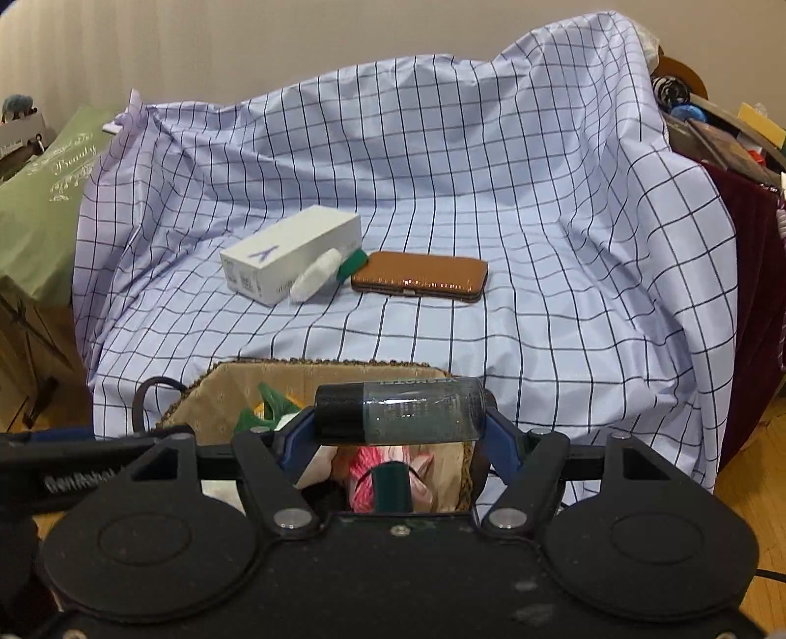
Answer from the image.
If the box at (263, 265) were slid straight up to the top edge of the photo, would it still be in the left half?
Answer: Yes.
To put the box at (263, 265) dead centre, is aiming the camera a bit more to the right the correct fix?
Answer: No.
